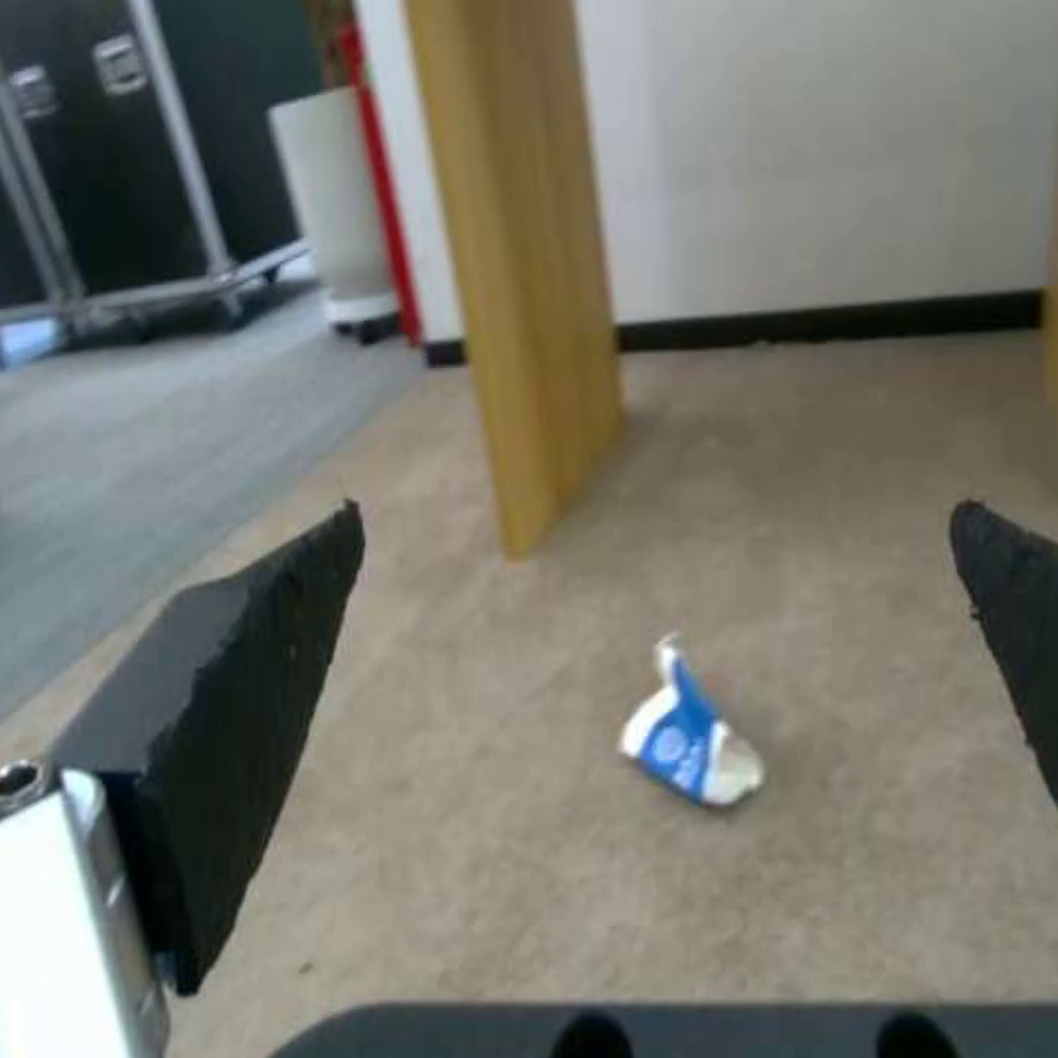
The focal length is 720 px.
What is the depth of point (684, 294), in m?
1.378
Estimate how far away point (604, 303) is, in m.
1.145
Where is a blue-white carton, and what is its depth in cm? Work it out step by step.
Location: (689, 732)
Edges: (638, 764), (716, 710)
Apparent size = sqrt((716 - 638)^2 + (764 - 710)^2) = 95 px
Real size: about 7.6 cm
Depth = focal length * real size / apparent size = 720 * 7.6 / 95 = 57.6 cm
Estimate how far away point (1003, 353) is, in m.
1.110
